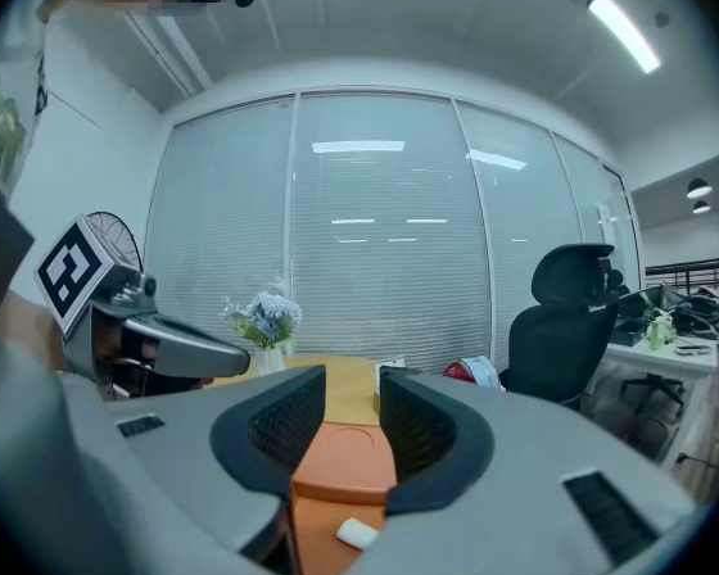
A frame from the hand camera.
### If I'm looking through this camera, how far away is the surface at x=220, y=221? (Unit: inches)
Roughly 36.1 in from the viewpoint.

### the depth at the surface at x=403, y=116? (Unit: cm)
About 97.6 cm.

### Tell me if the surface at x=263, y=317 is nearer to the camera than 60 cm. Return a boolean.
True

